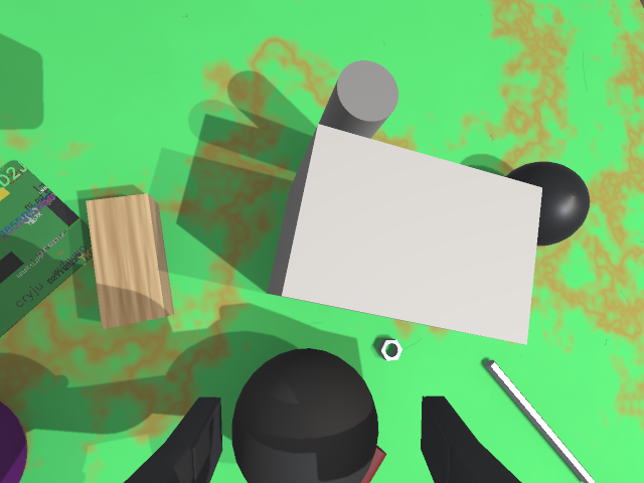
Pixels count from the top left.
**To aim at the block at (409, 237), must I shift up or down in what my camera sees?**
up

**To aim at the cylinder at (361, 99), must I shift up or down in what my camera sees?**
up

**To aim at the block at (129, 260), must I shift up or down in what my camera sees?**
up

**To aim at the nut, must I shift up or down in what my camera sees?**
up

